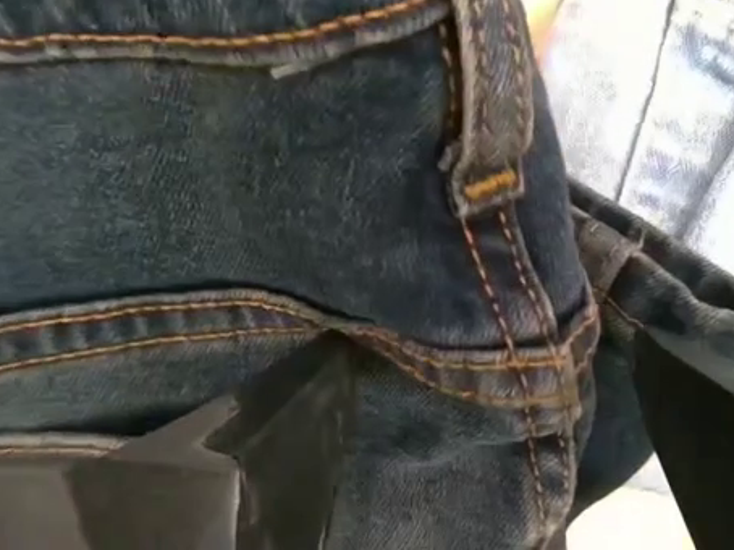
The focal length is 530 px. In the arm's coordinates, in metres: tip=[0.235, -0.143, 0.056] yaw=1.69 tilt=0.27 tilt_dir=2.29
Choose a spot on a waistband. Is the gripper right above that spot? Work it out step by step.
Waistband: pixel (476, 160)
Where the gripper would land: (489, 349)
Offset right in the image ≈ -0.008 m
Offset up in the image ≈ 0.039 m
Image right, in the arm's axes = (cos(yaw), sin(yaw)) = (cos(1.69), sin(1.69)) = (-0.119, 0.993)
Image up, in the arm's axes = (-sin(yaw), cos(yaw)) = (-0.993, -0.119)
Move = offset right × image right + offset up × image up = -0.008 × (-0.119, 0.993) + 0.039 × (-0.993, -0.119) = (-0.038, -0.013) m
Target = tip + move = (0.235, -0.143) + (-0.038, -0.013) = (0.197, -0.156) m
Distance to move = √((-0.038)² + (-0.013)²) = 0.040 m
Lined up (within 0.02 m)? 0.040 ≥ 0.02, so no
